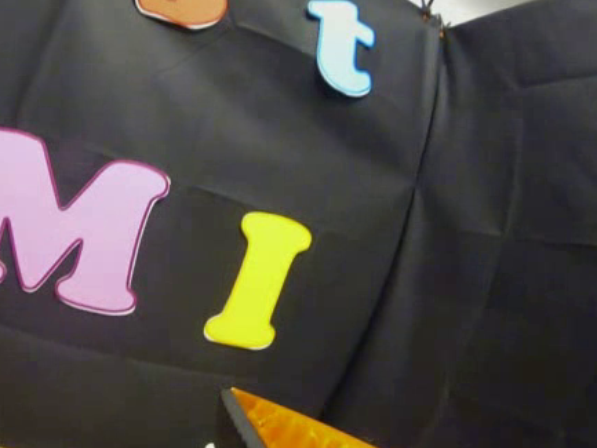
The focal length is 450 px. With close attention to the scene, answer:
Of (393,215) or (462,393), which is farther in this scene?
(393,215)

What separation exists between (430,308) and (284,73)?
2.116ft

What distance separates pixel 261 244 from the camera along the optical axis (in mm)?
871

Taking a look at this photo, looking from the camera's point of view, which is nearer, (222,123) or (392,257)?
(222,123)

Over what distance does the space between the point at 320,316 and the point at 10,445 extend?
27.34 inches

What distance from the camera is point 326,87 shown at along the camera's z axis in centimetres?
95.3

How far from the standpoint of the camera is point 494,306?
0.874m

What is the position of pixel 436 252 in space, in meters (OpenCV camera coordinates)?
(0.325, 0.074, 1.011)

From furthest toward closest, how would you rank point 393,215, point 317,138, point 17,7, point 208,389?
1. point 393,215
2. point 317,138
3. point 208,389
4. point 17,7

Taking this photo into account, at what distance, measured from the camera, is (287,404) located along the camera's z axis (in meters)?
0.940

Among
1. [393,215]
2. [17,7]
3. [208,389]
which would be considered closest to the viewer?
[17,7]

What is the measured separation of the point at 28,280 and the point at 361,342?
74.5cm

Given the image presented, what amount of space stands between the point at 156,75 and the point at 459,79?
79.2cm

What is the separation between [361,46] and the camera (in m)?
1.017

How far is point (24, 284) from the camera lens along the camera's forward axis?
2.104ft

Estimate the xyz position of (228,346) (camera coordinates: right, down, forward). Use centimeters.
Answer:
(-12.4, 27.2, 84.4)

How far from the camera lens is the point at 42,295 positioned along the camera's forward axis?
25.89 inches

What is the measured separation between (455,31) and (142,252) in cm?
108.8

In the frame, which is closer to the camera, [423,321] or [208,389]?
[208,389]

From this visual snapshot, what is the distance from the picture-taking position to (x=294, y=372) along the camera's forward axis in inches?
36.93

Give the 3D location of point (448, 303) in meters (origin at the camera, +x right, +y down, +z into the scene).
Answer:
(0.343, 0.191, 0.944)

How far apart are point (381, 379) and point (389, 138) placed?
0.616m

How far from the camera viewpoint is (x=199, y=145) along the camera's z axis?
80.2 cm
